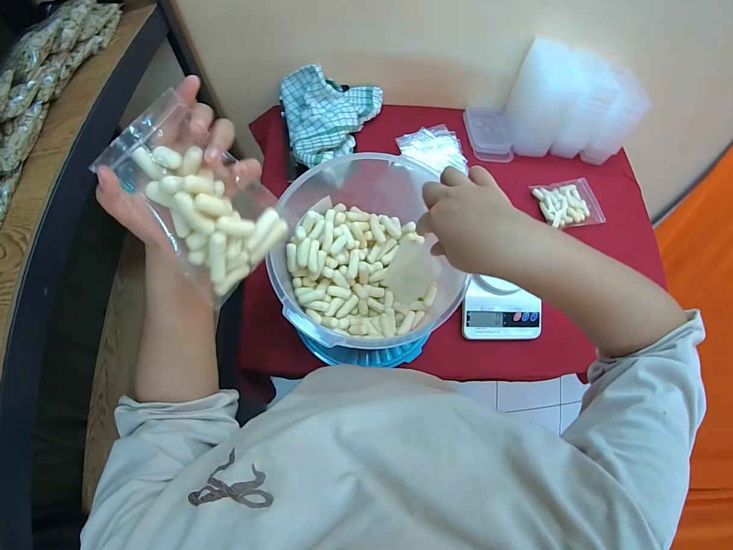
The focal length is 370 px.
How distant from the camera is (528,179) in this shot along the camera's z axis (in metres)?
0.63

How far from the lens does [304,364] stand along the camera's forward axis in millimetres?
517

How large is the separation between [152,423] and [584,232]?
715mm

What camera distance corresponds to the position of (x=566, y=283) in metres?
0.26

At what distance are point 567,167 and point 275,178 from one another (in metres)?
0.58

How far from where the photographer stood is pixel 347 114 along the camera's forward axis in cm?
59.1

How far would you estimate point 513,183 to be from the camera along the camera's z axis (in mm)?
624

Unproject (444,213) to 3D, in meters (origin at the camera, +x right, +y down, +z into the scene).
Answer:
(0.069, -0.052, 0.313)

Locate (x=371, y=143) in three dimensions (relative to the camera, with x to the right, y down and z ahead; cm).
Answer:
(1.3, -22.6, 61.5)

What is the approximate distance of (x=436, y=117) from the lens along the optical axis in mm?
659

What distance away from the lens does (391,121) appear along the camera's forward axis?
0.65m

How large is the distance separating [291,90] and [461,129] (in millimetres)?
327

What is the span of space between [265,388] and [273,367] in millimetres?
96

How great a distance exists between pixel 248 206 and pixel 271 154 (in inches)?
15.41

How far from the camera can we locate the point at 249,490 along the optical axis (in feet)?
0.70

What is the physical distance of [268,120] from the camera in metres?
0.65

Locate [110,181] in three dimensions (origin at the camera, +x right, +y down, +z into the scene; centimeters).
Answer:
(-16.2, -5.8, 18.9)

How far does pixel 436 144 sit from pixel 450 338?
32.6cm
